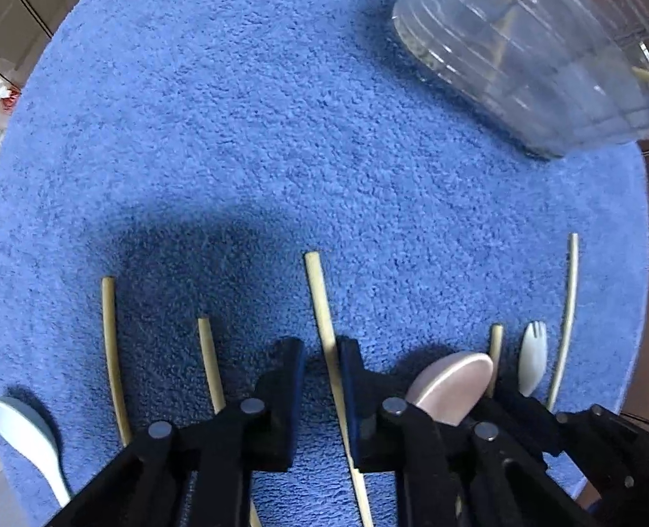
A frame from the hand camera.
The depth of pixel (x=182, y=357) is 11.3 cm.
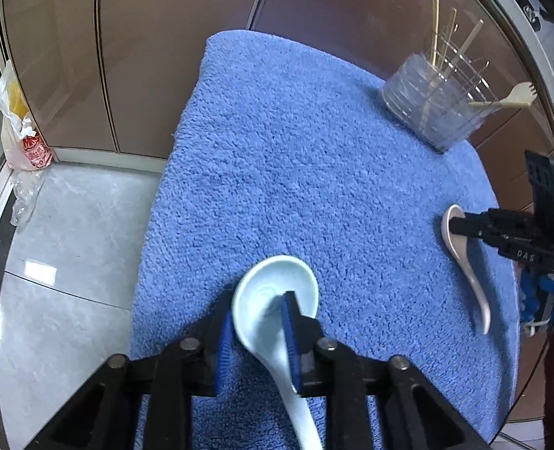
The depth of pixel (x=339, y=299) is 14.4 cm.
